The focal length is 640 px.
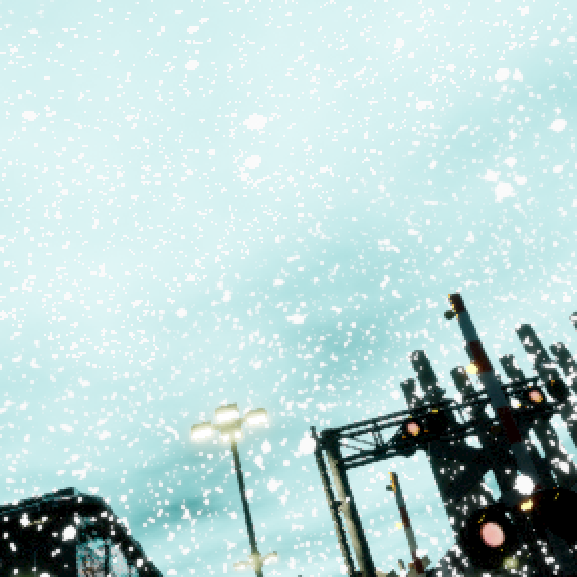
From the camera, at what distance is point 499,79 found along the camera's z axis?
551cm

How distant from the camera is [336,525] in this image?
820 inches

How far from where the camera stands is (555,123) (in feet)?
21.6

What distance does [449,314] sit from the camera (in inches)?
499

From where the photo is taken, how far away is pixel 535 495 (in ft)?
36.2

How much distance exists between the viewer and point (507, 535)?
10.5 meters
